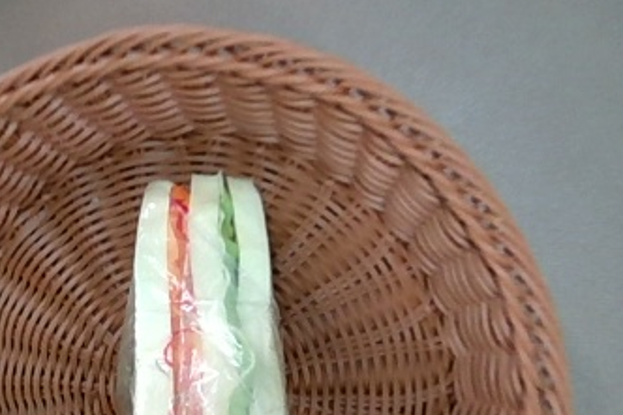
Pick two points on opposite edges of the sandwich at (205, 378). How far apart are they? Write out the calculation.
Physical size ≈ 5.0 cm
Edge pixels: (132, 378), (282, 378)
Size in the image = 282 - 132 = 150 px
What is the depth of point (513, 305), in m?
0.259
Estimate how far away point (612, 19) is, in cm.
31.3
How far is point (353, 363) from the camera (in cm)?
31.5
